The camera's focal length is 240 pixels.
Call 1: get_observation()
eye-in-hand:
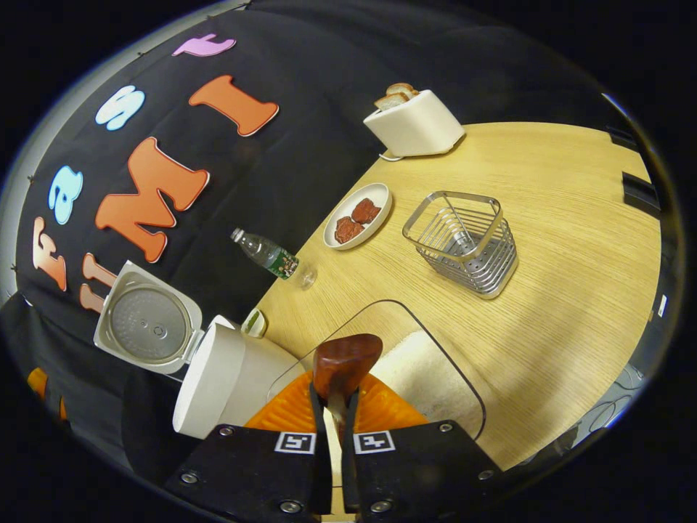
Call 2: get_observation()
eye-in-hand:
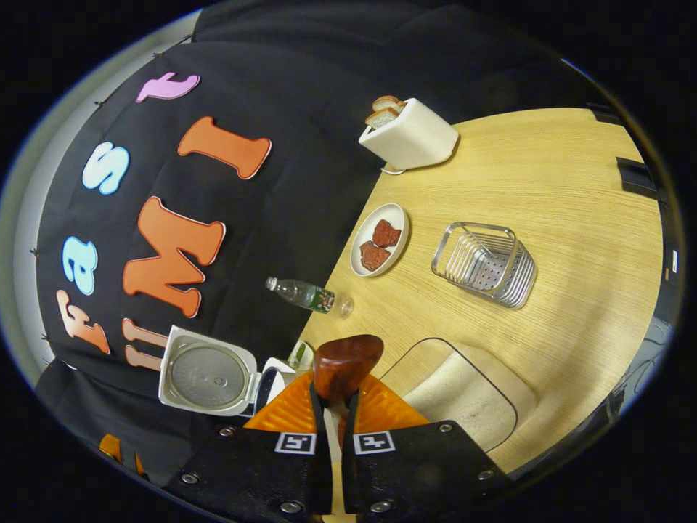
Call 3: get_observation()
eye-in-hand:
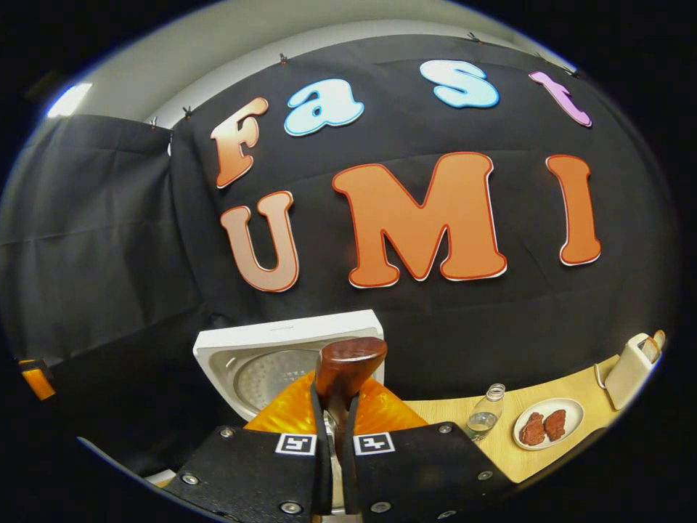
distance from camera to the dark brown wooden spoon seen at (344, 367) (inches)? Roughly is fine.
3
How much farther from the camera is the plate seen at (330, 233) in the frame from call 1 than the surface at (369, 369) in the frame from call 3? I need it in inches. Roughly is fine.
19
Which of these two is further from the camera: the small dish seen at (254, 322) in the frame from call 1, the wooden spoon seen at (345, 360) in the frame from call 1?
small dish
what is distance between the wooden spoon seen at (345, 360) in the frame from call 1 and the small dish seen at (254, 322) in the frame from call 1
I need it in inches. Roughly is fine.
25
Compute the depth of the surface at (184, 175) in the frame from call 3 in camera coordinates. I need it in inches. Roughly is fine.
22
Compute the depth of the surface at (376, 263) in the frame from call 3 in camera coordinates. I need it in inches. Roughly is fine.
20
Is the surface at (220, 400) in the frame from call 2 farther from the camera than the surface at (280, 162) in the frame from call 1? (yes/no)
No.
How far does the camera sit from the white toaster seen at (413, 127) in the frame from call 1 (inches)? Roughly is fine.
15
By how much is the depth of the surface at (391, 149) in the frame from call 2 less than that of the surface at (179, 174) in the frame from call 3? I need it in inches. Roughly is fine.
3
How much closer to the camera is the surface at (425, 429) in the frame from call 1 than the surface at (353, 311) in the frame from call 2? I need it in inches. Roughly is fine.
20
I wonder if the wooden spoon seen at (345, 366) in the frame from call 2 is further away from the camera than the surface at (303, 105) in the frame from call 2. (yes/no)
No.
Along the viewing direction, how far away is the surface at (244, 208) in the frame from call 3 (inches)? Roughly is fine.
23
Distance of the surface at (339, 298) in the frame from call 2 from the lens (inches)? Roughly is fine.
22
